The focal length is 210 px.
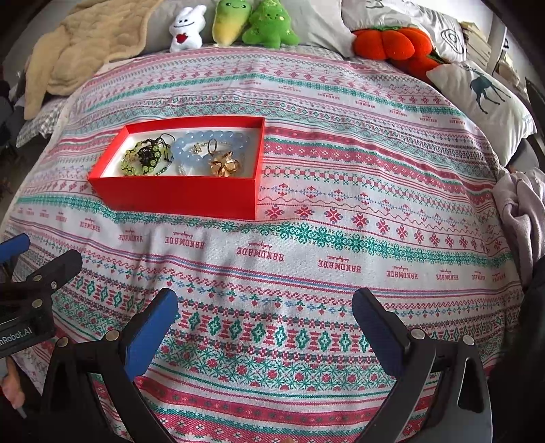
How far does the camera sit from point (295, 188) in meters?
0.224

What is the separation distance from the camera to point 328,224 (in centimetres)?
19.3

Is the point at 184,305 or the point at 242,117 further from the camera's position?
the point at 242,117

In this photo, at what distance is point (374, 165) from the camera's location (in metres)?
0.234

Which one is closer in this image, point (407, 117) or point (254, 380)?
point (254, 380)

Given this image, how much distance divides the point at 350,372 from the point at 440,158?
361mm

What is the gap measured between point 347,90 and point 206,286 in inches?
15.85

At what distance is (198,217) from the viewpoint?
204 mm

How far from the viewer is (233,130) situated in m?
0.208

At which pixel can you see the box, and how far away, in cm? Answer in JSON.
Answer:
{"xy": [177, 194], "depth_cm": 17.4}

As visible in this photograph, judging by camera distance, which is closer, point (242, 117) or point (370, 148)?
point (242, 117)

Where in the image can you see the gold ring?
[223, 165]

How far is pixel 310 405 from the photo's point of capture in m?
0.116

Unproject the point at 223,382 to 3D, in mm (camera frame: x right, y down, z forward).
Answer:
(-32, 111, 121)

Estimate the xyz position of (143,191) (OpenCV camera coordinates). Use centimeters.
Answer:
(-11.6, -3.7, 17.0)

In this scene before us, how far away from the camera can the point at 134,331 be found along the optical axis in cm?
6.4

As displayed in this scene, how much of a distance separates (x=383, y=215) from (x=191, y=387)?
241mm

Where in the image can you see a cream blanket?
(85, 44)

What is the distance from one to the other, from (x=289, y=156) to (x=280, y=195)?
0.063 meters

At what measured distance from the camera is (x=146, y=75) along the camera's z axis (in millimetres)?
338
